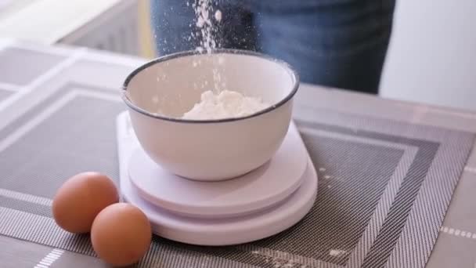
Looking through the camera, the bowl rim at (212, 52) is about 34.1 in away.
From the lens, the brown egg at (83, 201) is about 30.3 in away.
The depth of the white ceramic bowl at (210, 137) is 29.8 in.
